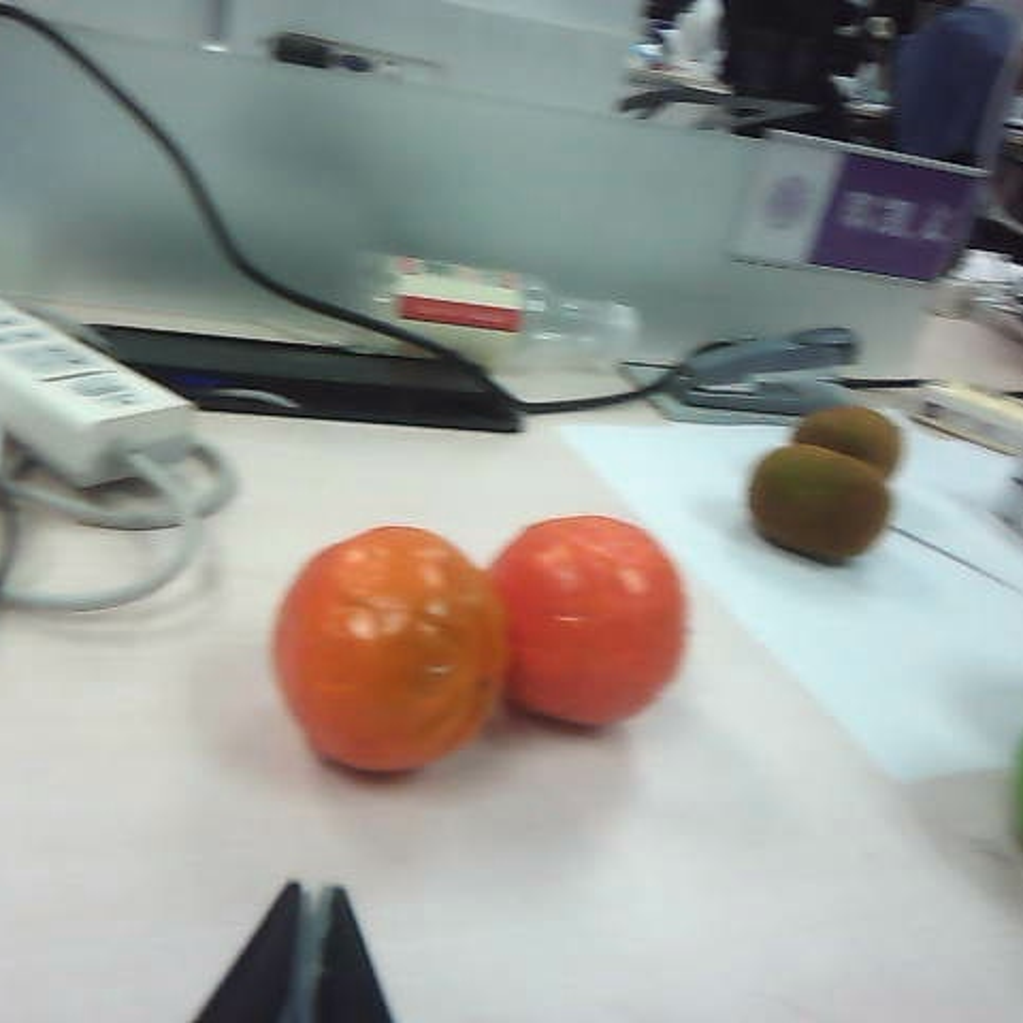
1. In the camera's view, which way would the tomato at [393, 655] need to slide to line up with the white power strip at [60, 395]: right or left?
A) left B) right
A
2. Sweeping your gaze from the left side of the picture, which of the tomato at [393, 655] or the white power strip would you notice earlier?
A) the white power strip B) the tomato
A
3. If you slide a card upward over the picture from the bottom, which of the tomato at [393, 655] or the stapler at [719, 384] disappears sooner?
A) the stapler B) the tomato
B
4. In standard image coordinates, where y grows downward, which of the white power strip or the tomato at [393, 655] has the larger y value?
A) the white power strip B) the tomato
B
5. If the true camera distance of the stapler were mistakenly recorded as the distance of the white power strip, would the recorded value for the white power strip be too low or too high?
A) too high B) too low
A
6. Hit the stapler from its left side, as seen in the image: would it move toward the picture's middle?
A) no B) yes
A
